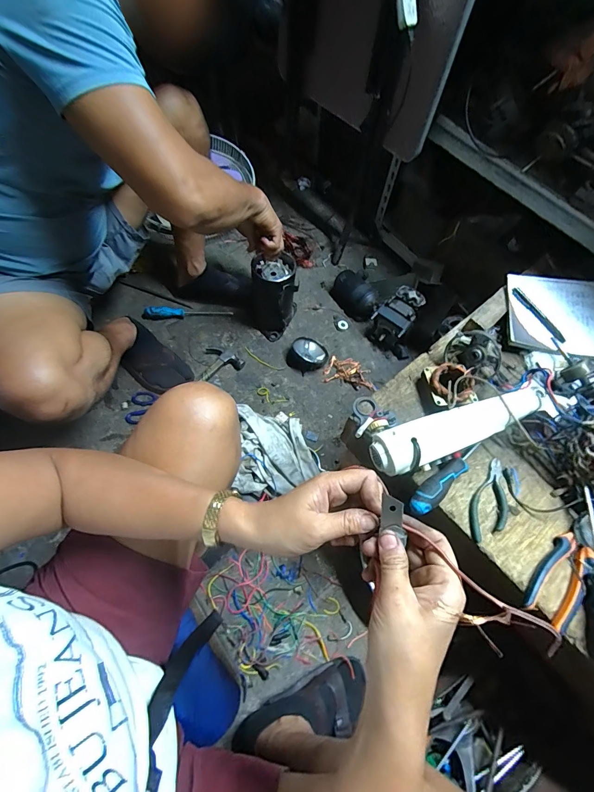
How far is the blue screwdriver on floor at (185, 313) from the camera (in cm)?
104.9
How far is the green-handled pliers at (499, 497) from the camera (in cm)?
53.1
